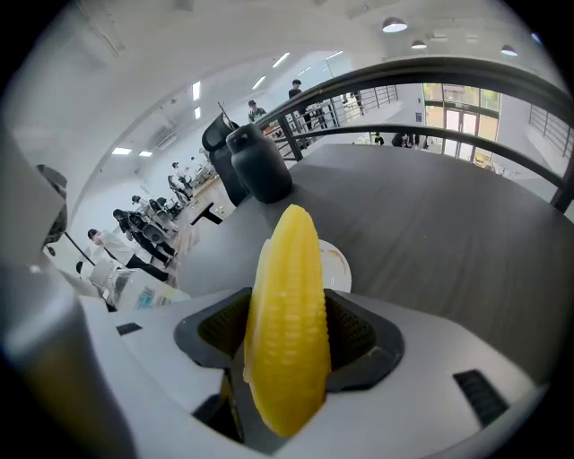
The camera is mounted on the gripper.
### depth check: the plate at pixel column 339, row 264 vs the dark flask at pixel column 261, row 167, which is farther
the dark flask

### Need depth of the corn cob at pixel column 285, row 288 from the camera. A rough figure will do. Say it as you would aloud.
nine centimetres

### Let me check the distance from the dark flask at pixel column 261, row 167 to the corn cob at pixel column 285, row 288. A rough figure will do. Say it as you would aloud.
thirty-one centimetres

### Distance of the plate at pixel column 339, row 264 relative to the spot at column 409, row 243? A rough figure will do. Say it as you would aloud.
eleven centimetres

